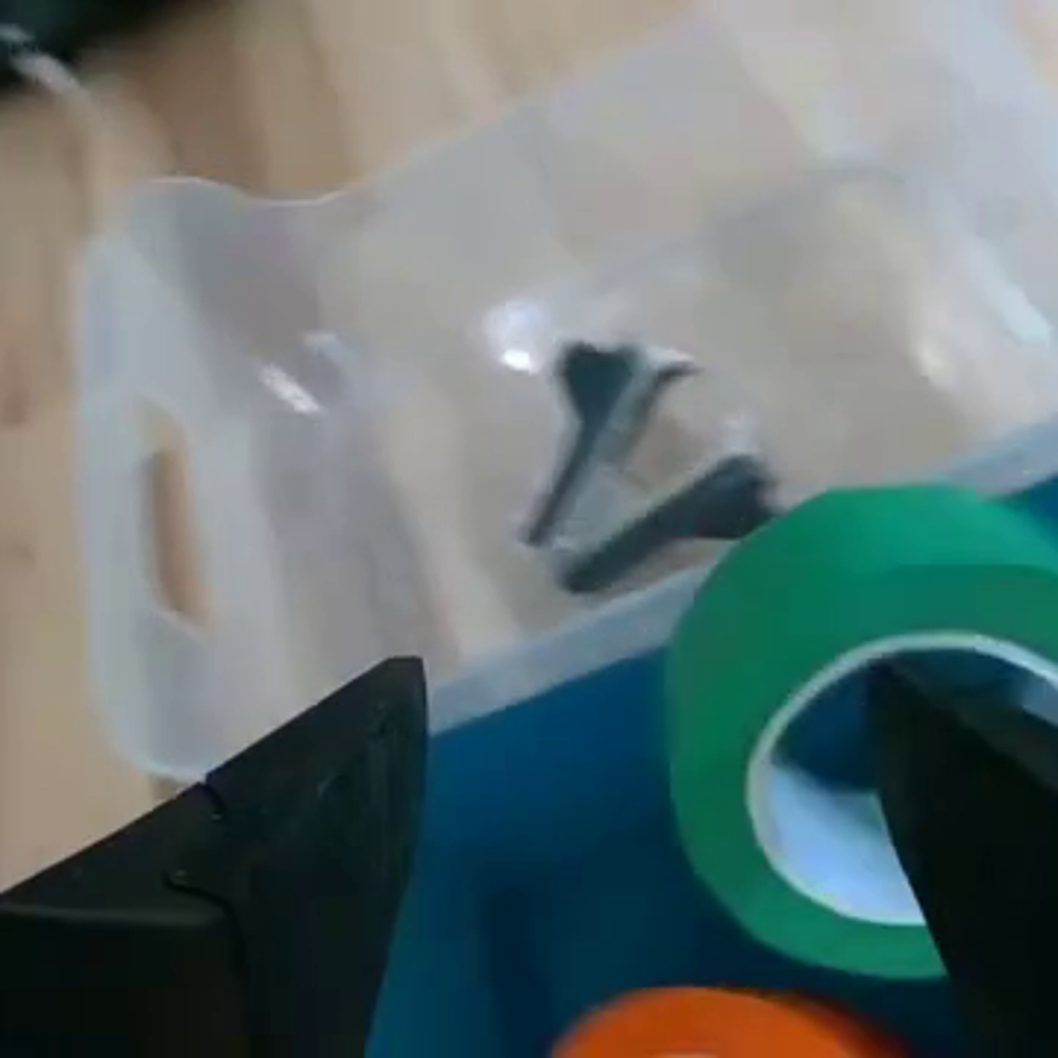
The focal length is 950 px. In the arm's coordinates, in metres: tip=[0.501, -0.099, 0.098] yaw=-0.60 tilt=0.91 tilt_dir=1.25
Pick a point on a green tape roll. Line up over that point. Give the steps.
Green tape roll: pixel (906, 565)
Where the gripper would land: (674, 701)
Gap right in the image ≈ 0.028 m
Gap up in the image ≈ 0.008 m
Image right, in the arm's axes = (cos(yaw), sin(yaw)) = (cos(-0.60), sin(-0.60)) = (0.825, -0.565)
Image up, in the arm's axes = (-sin(yaw), cos(yaw)) = (0.565, 0.825)
Move = gap right × image right + gap up × image up = 0.028 × (0.825, -0.565) + 0.008 × (0.565, 0.825) = (0.028, -0.009) m
Goal = tip + move = (0.501, -0.099) + (0.028, -0.009) = (0.529, -0.108) m
Length of the move = √(0.028² + (-0.009)²) = 0.029 m
Lined up already (within 0.02 m)? 0.029 ≥ 0.02, so no
